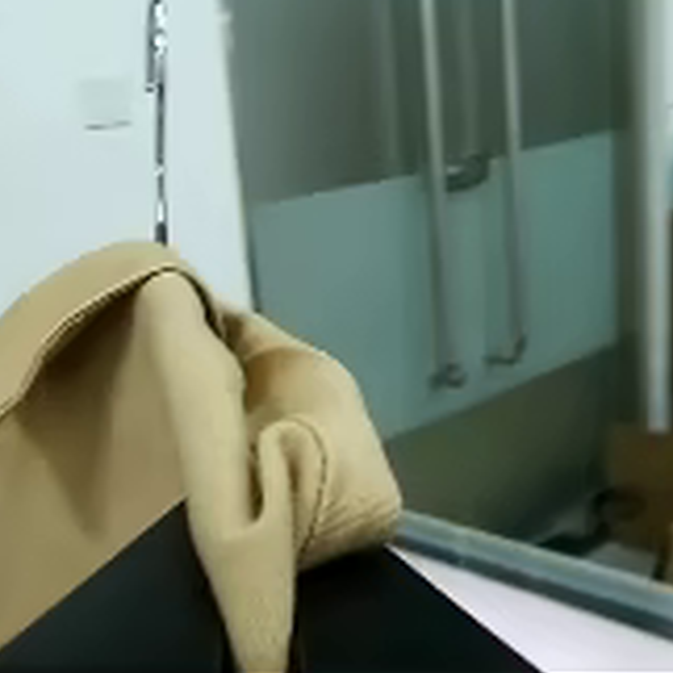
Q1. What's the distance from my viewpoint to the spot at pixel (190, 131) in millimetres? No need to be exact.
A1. 1253 millimetres.

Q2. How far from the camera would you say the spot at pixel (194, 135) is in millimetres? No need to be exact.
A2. 1258 millimetres.

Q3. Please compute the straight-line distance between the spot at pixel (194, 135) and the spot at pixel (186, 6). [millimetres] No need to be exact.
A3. 159 millimetres.

